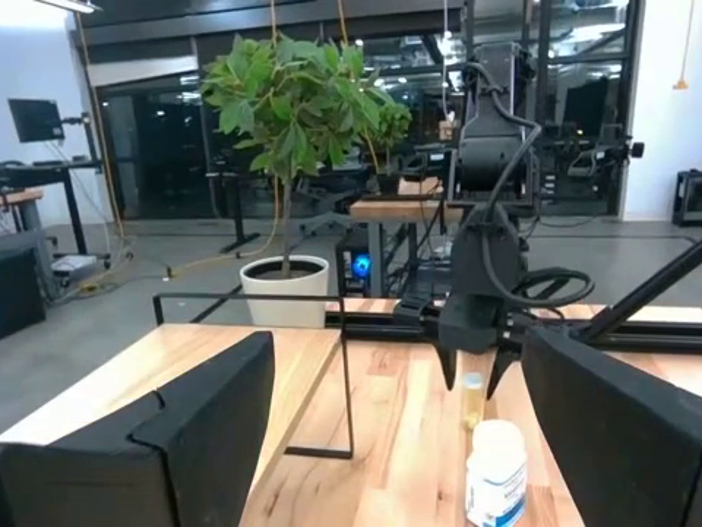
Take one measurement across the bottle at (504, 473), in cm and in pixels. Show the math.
True size ≈ 4.9 cm
Edge pixels: (466, 472), (526, 474)
Size in the image = √((526 − 466)² + (474 − 472)²) = 60 px
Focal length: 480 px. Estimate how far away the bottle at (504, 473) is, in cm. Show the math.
Distance = focal length × true size ÷ size in the image = 480 × 4.9 ÷ 60 = 39.2 cm
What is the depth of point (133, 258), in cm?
433.8
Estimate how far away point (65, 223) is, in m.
4.186
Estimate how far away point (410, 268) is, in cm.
311.4
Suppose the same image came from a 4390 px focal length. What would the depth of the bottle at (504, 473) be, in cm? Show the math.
Distance = focal length × true size ÷ size in the image = 4390 × 4.9 ÷ 60 = 358.5 cm
